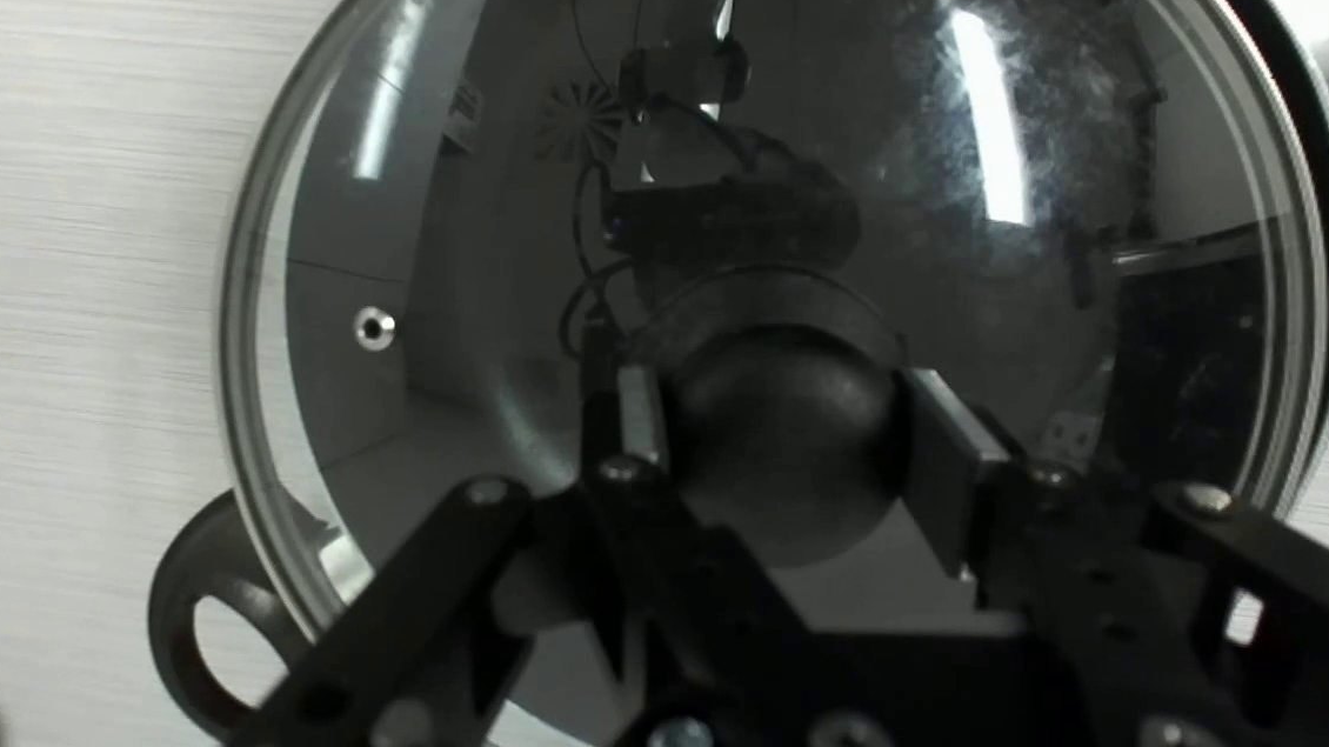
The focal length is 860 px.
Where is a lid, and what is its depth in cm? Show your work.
Pixel: (897, 125)
Opposite edges: (224, 286), (1297, 146)
Size in pixels = √((1297 − 224)² + (286 − 146)²) = 1082 px
Actual size ≈ 24.0 cm
Distance from the camera = focal length × actual size ÷ size in pixels = 860 × 24.0 ÷ 1082 = 19.1 cm
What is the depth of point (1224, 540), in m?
0.11
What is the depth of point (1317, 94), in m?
0.18
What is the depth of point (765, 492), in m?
0.15
